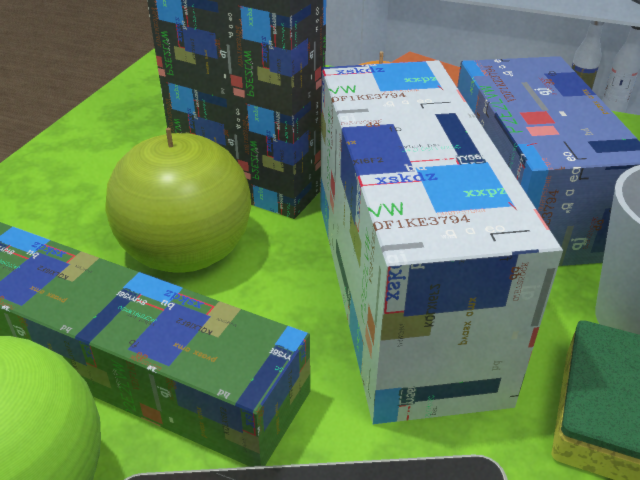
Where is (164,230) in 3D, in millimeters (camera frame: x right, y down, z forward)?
(-77, -5, 333)

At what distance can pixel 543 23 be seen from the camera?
168.1 centimetres

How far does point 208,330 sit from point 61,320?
6.5 cm

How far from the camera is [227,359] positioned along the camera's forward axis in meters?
0.276

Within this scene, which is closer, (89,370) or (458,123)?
(89,370)

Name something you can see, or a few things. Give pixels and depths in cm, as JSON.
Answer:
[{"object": "box", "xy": [554, 144], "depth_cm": 35.6}]

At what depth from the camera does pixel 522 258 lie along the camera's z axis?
9.72 inches

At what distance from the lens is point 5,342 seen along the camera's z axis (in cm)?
24.5

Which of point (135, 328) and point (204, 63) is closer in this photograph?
point (135, 328)

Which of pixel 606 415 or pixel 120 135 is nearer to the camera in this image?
pixel 606 415

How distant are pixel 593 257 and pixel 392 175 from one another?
0.532 ft

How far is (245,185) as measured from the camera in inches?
14.20

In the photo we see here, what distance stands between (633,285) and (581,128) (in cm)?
10.1

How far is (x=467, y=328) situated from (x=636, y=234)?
0.093m

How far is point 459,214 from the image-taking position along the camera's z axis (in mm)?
262

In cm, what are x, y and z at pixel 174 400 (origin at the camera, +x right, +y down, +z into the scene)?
(-6.0, 6.6, 27.8)

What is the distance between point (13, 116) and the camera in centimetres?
220.9

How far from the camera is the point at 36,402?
22.7 cm
